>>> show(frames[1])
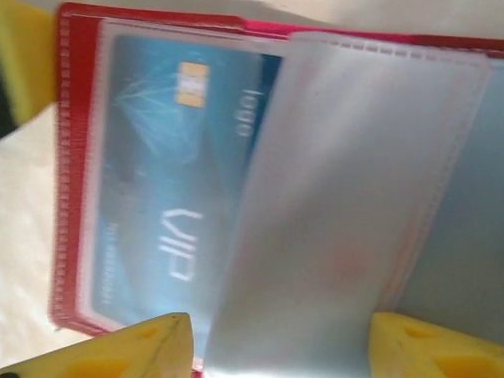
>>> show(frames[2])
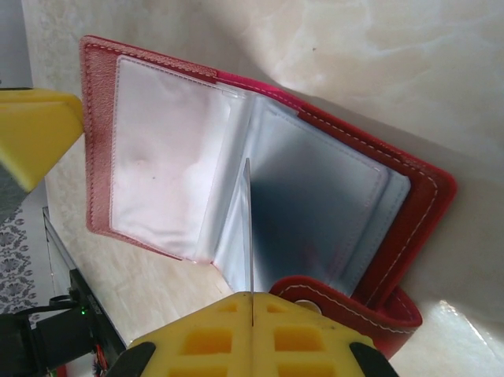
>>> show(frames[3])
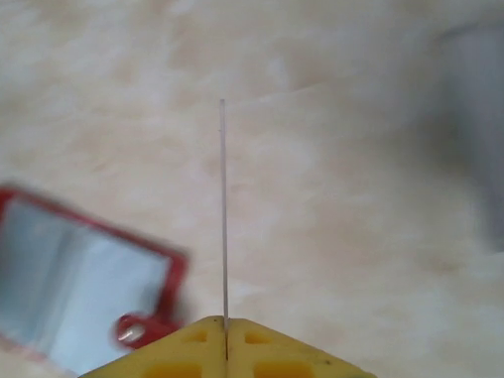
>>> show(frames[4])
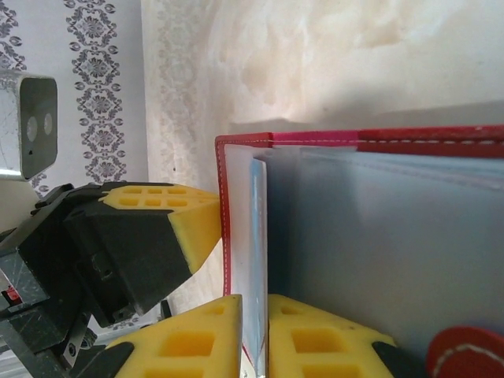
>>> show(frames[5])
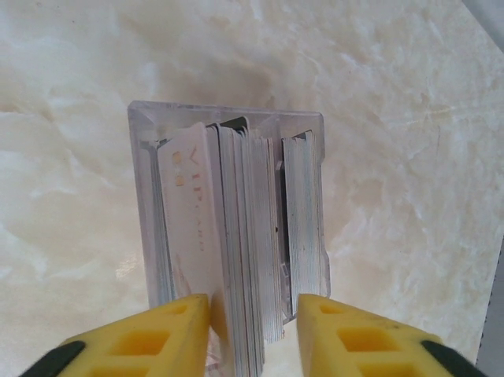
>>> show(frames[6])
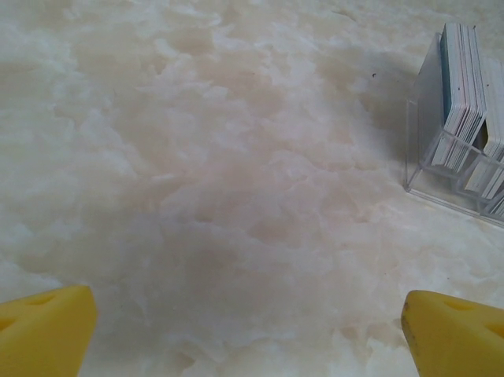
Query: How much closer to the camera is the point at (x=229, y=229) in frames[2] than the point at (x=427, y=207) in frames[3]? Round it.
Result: 8 cm
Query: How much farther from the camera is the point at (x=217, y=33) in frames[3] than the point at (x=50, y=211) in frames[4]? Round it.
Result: 13 cm
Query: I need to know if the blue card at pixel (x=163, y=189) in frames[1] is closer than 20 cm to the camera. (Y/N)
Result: Y
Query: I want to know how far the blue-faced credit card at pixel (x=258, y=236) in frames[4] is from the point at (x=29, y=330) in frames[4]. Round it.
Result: 10 cm
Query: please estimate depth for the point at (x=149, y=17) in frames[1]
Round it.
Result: 11 cm
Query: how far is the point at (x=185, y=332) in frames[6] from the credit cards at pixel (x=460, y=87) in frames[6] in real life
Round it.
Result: 21 cm
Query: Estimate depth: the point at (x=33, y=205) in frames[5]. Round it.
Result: 14 cm
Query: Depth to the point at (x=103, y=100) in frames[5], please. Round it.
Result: 15 cm
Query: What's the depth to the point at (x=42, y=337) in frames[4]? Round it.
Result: 12 cm
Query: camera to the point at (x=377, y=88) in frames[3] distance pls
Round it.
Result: 25 cm
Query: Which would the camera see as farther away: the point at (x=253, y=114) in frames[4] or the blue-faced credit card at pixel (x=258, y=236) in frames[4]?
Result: The point at (x=253, y=114) in frames[4]
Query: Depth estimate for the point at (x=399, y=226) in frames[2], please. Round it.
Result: 9 cm
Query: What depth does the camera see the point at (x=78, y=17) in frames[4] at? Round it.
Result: 47 cm
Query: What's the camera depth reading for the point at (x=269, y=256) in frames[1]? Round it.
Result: 10 cm
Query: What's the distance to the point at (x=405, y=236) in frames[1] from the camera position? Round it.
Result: 9 cm
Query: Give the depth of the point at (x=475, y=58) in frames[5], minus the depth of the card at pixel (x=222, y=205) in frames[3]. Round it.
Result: 7 cm
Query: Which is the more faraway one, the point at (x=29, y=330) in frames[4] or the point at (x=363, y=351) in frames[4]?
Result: The point at (x=29, y=330) in frames[4]
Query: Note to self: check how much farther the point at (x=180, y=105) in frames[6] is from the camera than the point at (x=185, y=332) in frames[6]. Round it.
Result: 7 cm
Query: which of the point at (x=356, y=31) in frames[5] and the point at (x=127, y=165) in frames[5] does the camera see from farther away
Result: The point at (x=356, y=31) in frames[5]
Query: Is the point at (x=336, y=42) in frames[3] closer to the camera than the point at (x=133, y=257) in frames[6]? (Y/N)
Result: N
